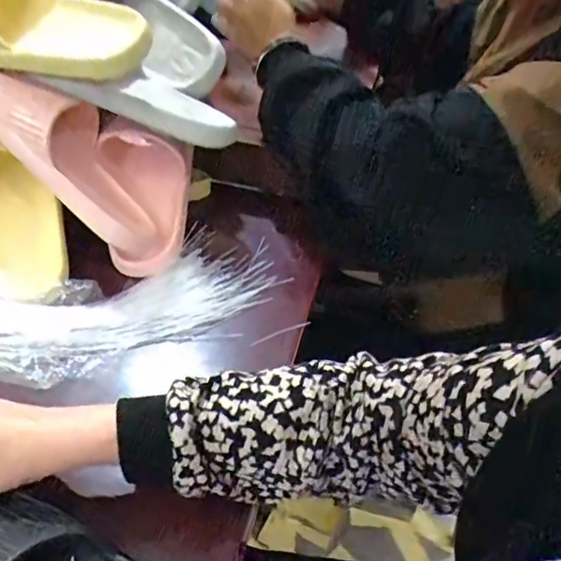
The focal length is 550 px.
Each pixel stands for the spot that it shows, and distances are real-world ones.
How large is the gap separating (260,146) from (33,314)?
338mm

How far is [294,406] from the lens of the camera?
1.232 feet

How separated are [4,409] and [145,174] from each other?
1.183ft

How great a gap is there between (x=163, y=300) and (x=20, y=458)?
0.242 metres

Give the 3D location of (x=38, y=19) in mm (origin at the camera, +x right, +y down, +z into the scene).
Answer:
(-251, -267, 597)

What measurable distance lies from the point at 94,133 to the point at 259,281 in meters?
0.248

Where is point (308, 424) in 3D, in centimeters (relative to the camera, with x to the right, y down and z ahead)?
(1.9, 10.1, 37.8)

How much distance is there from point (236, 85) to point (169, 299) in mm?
384

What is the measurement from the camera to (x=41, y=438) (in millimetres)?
359

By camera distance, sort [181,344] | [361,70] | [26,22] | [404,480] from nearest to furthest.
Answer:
1. [404,480]
2. [181,344]
3. [26,22]
4. [361,70]

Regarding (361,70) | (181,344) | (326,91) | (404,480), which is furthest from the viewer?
(361,70)

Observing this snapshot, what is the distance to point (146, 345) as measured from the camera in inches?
21.13

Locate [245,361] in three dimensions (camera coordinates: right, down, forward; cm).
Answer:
(-3.6, 8.4, 55.9)

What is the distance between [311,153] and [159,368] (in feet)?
1.082

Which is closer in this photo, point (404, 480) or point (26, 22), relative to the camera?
point (404, 480)

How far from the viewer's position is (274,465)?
380 millimetres

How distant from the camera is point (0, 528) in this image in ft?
1.140

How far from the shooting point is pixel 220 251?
64.4cm

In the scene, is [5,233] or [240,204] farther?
[240,204]

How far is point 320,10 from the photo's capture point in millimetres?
1005

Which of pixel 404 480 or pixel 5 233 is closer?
pixel 404 480

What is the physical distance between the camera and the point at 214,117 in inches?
25.81

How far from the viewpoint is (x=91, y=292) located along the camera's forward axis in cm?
55.2
